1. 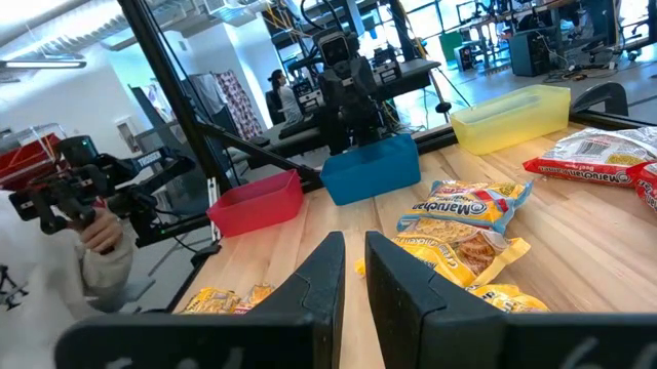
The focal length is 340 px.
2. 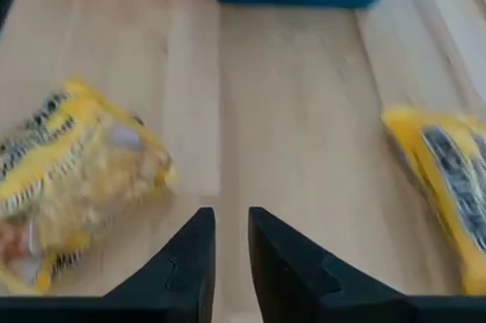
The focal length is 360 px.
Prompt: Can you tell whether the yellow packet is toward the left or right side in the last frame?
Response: Left

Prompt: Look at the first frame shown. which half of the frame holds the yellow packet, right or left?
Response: Right

